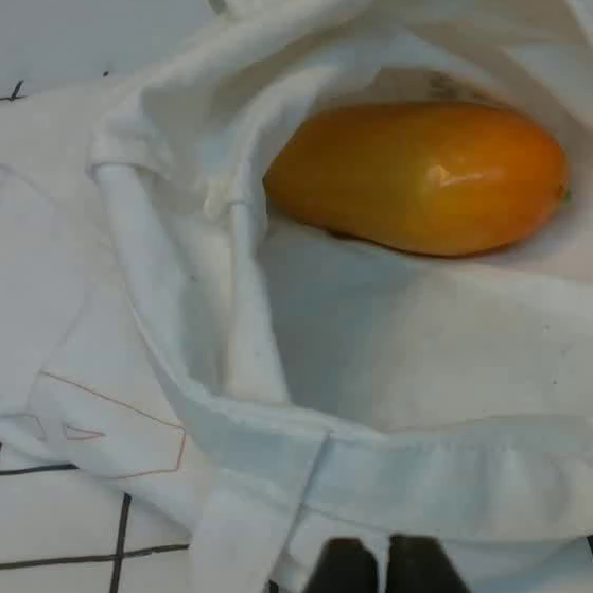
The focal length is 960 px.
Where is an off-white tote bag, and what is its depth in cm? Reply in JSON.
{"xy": [503, 369], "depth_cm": 34.6}
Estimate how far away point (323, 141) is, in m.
0.376
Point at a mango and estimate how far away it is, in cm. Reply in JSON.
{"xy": [420, 172], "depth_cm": 36.7}
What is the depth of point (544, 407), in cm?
32.5
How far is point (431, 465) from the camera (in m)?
0.268
